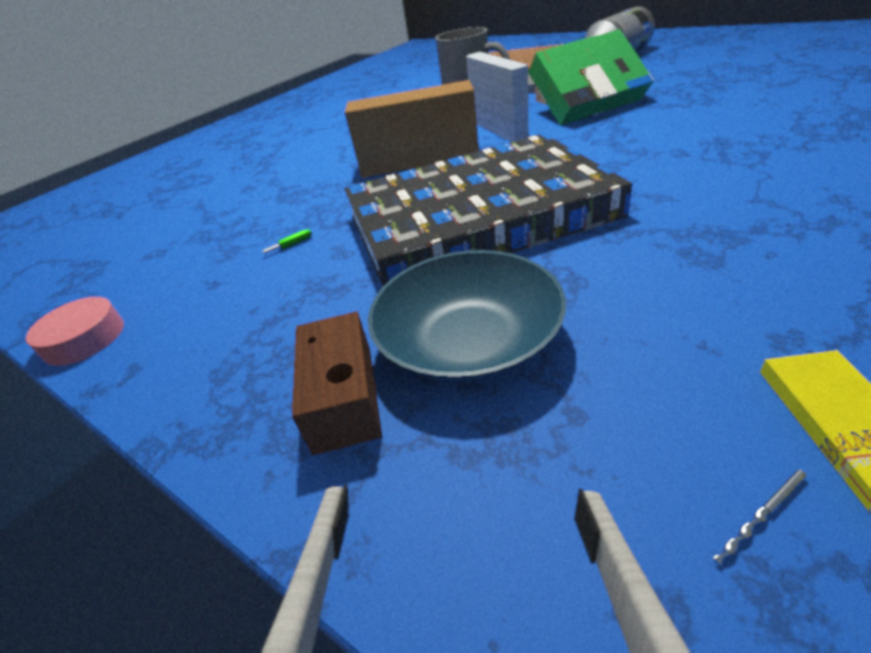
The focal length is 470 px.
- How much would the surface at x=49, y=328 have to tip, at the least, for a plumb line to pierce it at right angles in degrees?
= 0
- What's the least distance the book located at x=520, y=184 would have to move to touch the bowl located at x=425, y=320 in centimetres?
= 1.9
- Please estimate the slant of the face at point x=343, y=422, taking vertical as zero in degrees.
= 0
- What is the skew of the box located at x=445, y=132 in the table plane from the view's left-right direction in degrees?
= 4
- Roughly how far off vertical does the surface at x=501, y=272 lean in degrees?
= 40
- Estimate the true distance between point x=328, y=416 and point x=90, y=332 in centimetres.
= 25.3
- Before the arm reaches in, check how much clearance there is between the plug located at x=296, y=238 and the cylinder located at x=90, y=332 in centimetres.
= 13.6
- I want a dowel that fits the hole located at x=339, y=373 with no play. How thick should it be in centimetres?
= 1.6
